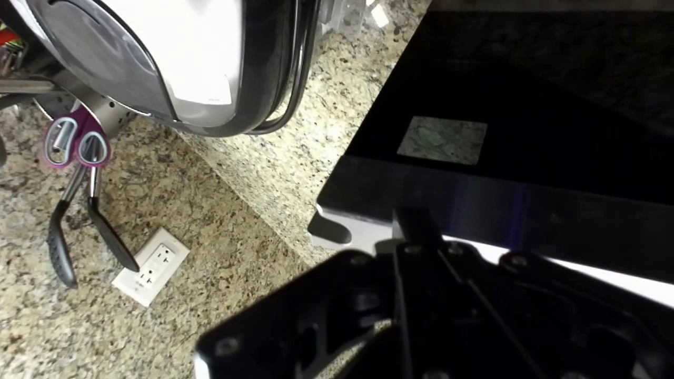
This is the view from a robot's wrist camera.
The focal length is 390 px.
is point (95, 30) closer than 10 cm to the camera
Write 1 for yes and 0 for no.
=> 0
